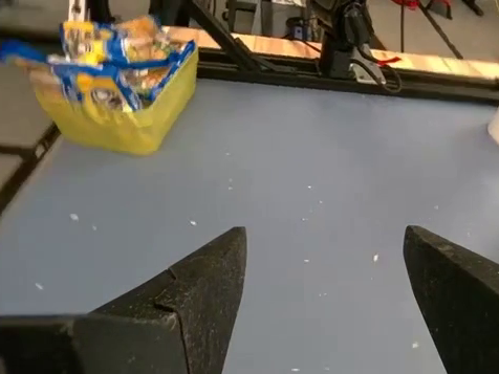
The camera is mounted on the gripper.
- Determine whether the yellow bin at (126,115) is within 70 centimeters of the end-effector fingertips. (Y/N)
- Y
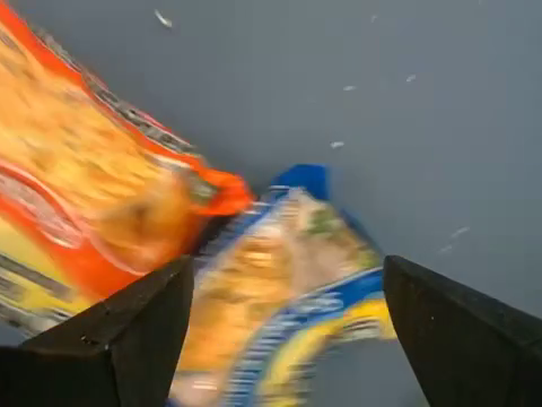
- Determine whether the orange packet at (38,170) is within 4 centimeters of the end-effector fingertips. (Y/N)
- N
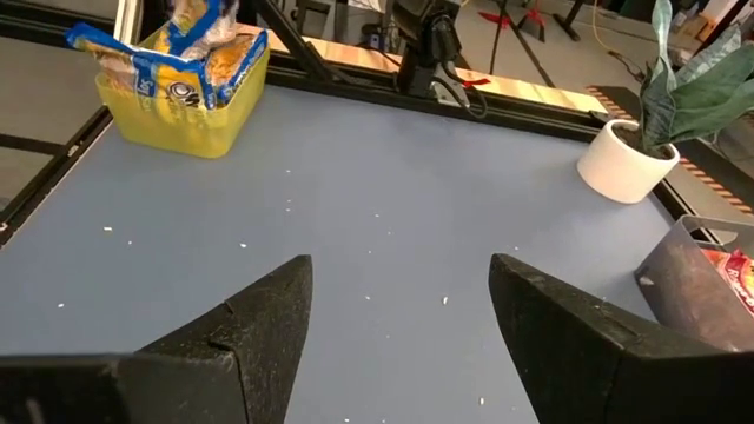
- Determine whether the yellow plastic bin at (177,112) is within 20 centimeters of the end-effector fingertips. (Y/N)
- N
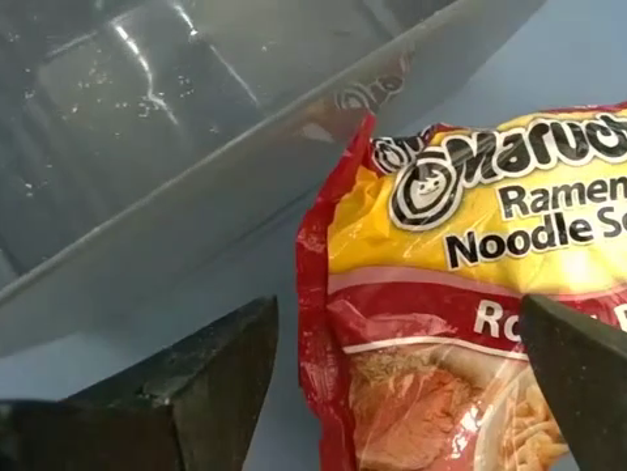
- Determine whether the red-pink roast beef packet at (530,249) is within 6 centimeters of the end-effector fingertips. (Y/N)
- Y
